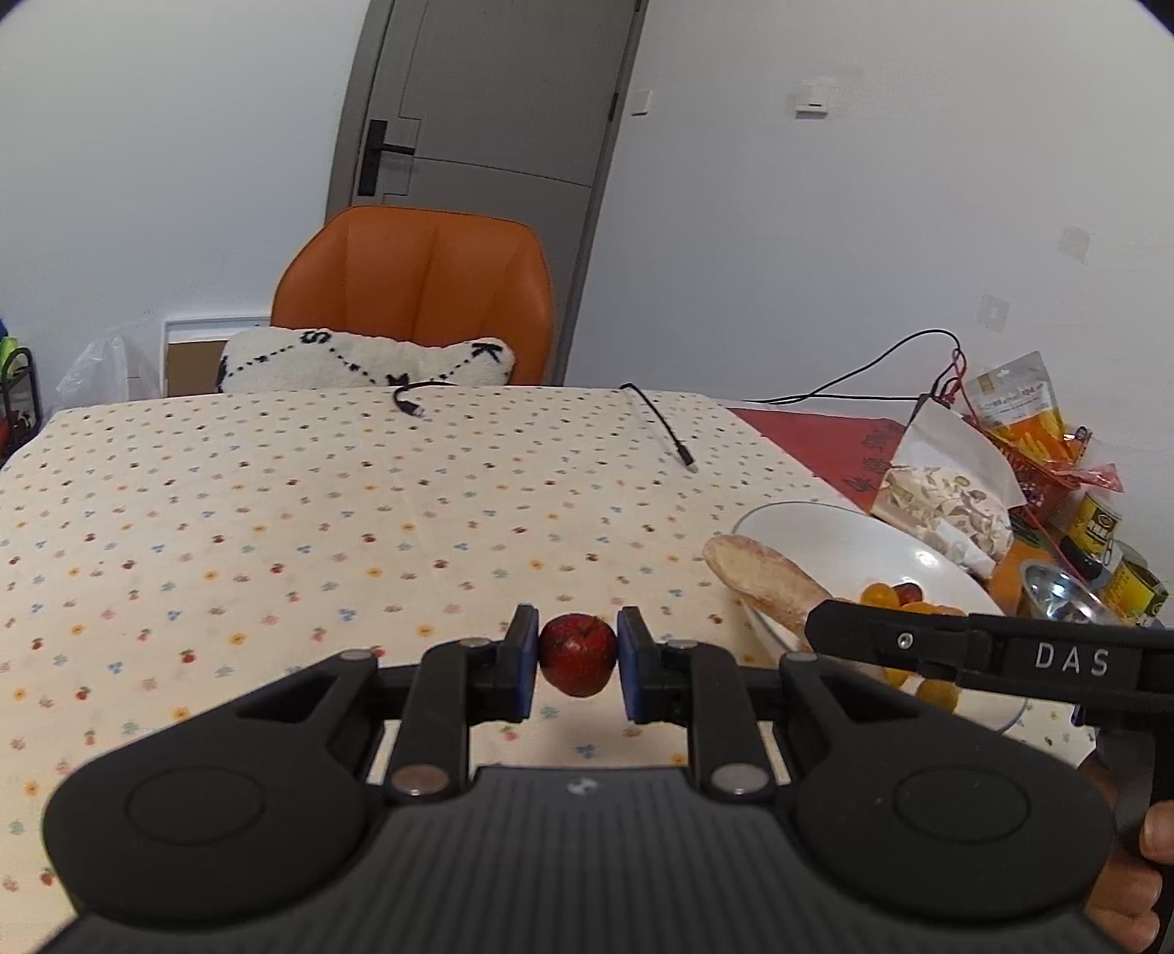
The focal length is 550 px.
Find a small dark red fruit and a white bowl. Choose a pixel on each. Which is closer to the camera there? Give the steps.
Small dark red fruit: at (577, 643), depth: about 13.0 cm
White bowl: at (845, 548), depth: about 34.5 cm
Comparison: 13.0 < 34.5
Closer: small dark red fruit
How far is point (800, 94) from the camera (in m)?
0.932
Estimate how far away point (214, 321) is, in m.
1.304
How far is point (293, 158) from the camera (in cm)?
118.8
